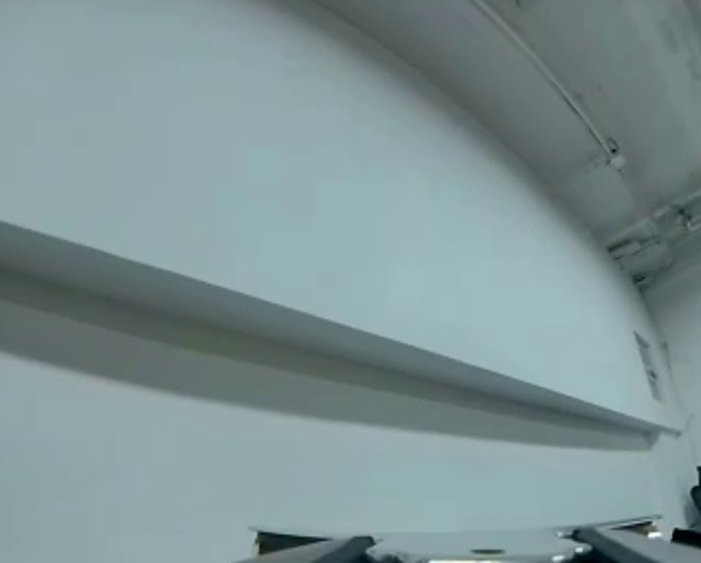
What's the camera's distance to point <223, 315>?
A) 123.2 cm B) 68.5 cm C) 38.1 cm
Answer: B
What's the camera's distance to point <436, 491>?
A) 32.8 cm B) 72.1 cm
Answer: B
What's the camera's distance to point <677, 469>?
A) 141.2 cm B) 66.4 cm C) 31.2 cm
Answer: A
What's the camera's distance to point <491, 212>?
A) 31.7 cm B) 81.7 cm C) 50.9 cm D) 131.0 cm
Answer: D
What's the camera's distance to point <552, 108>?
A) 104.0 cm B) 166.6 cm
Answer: B
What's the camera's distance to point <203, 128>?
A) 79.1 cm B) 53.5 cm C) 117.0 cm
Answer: A
